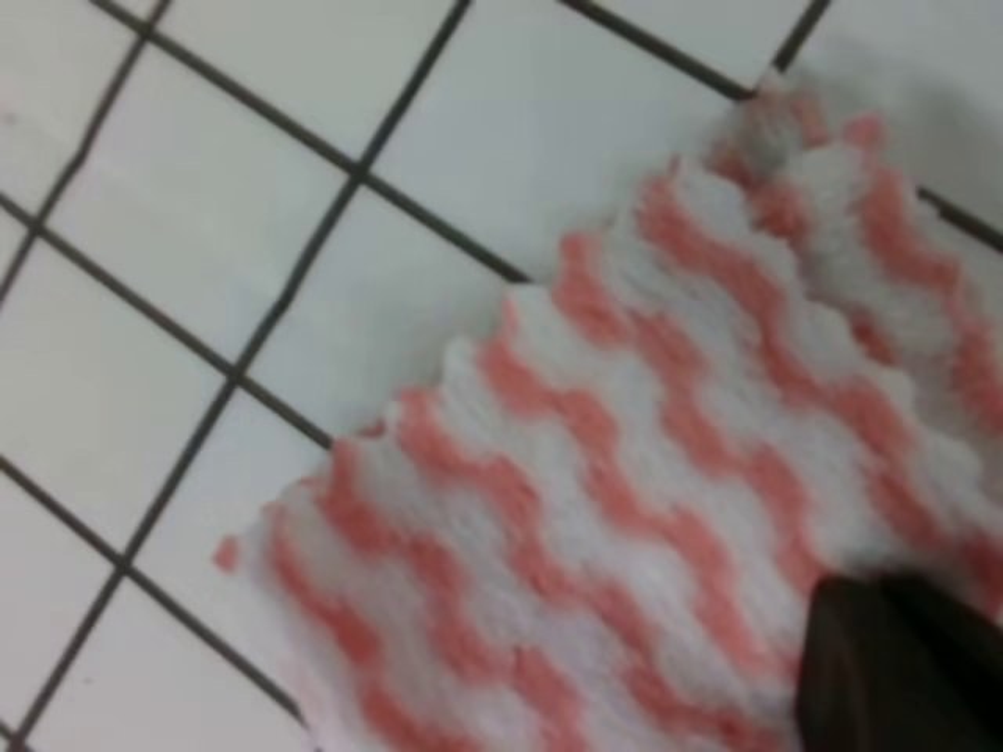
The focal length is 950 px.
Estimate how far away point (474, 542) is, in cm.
13.3
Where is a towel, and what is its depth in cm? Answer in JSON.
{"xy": [569, 552], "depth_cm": 12.9}
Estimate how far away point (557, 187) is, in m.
0.151
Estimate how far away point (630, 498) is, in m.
0.129
